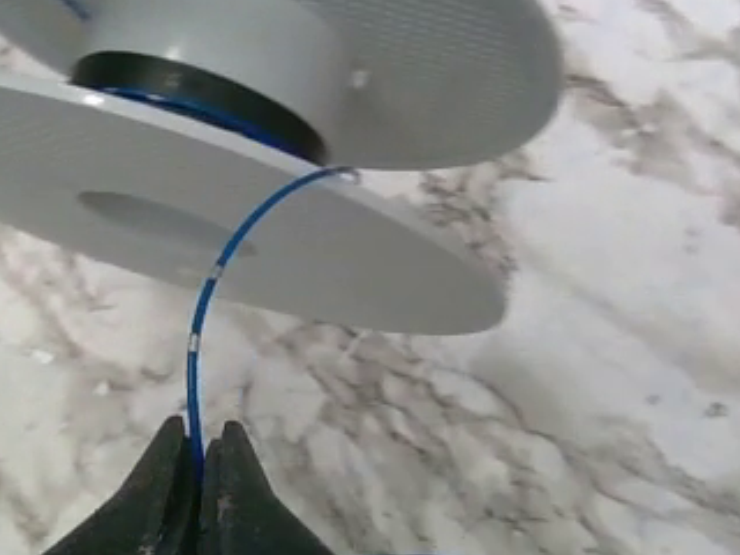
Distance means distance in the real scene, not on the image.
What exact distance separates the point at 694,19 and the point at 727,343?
0.546 feet

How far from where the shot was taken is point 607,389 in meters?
0.420

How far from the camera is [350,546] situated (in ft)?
1.352

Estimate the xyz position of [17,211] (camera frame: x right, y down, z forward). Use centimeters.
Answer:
(-10.1, -1.9, 25.1)

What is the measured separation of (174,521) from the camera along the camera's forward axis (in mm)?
96

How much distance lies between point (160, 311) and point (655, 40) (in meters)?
0.284

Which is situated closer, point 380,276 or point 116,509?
point 116,509

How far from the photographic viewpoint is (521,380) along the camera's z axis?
42.8 centimetres

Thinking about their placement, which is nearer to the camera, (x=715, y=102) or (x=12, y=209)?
(x=12, y=209)

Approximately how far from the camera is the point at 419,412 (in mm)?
429

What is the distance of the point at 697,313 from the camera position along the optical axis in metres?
0.426

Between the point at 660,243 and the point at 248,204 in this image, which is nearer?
the point at 248,204

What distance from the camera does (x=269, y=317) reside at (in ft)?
1.499

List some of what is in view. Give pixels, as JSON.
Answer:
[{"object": "cable", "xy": [248, 225]}]

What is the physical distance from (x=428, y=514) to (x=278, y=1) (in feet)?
0.848

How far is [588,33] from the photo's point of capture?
484 mm

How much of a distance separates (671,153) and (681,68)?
0.153 ft

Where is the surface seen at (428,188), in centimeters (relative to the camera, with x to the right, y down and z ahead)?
(2.8, -4.4, 46.8)
